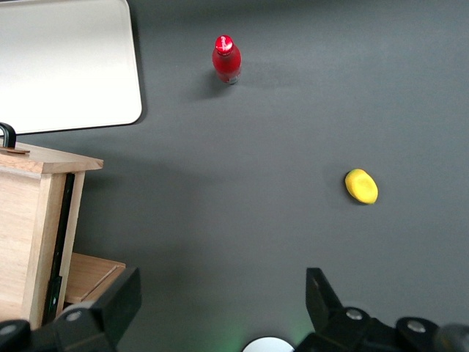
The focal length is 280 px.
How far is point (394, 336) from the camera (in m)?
0.091
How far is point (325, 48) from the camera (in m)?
0.611
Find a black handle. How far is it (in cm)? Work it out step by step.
Position in the image: (9, 131)
Edge pixels: (8, 125), (8, 147)
Apparent span = 147 − 125 = 22 px
Physical span ≈ 2.9 cm
Distance from the camera = focal length × physical span ÷ apparent span = 280 × 2.9 ÷ 22 = 36.9 cm
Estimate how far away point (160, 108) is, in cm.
62.4
